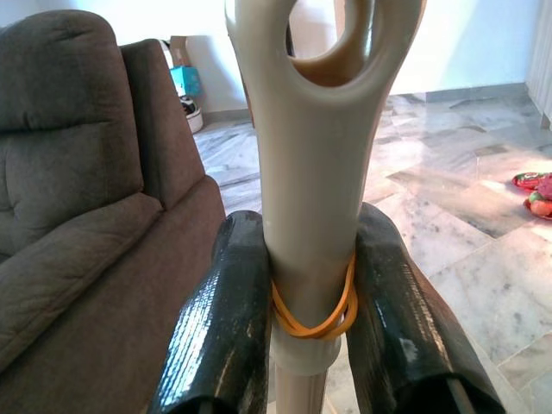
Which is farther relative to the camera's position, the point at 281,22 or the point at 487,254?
the point at 487,254

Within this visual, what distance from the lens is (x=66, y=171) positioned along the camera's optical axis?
0.784m

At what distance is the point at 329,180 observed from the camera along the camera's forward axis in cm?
6.3

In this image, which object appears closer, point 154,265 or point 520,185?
point 154,265

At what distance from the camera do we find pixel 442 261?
1.175 meters

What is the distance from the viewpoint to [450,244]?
1.234 m

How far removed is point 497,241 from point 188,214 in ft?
3.390

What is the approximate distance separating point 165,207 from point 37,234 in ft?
1.006

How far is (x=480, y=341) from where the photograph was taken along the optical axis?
907mm

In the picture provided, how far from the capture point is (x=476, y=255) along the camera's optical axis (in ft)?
3.831

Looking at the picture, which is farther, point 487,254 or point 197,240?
point 487,254

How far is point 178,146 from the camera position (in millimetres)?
881

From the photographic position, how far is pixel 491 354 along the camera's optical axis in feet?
2.860

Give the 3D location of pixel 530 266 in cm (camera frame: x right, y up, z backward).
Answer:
(78.1, -19.1, -108.5)

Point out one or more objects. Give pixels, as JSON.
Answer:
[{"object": "beige broom handle", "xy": [314, 172]}]

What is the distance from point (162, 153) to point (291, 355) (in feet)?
2.705

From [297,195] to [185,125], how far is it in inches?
35.37

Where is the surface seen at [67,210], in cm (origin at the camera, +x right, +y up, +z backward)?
(-47.8, -1.0, -79.7)
